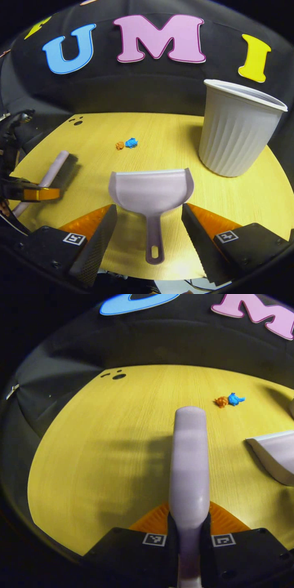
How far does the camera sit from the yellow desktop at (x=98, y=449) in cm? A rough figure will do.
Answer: Around 24 cm.
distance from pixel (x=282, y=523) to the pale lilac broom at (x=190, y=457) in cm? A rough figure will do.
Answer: Around 23 cm.
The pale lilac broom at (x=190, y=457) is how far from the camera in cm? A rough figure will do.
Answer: Around 11 cm.
